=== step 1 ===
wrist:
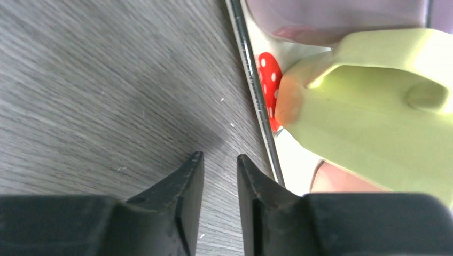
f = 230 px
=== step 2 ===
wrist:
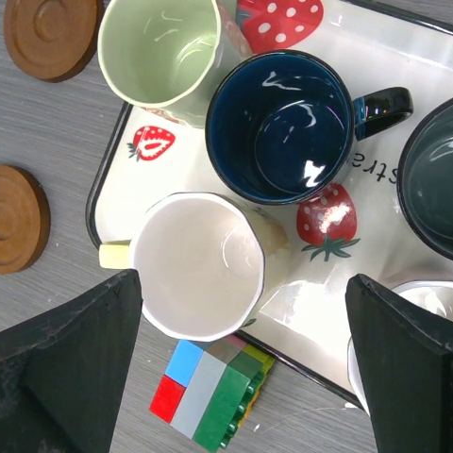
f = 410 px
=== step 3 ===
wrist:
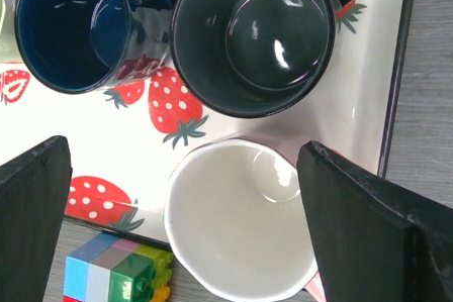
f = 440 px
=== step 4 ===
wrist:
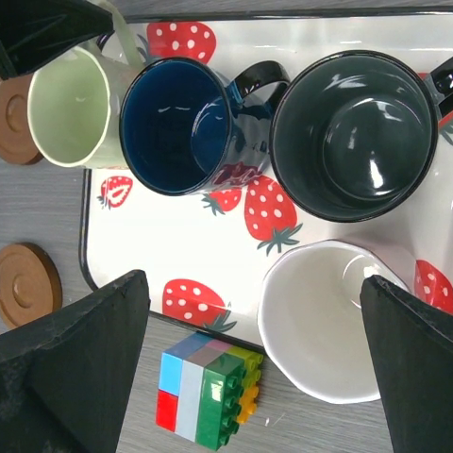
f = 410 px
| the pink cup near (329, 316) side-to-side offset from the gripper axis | 4.6 centimetres to the right |
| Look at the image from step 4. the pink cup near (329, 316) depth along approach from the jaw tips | 4.2 centimetres |
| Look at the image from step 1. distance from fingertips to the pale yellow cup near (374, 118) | 8.9 centimetres |
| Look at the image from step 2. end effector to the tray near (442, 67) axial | 18.7 centimetres |
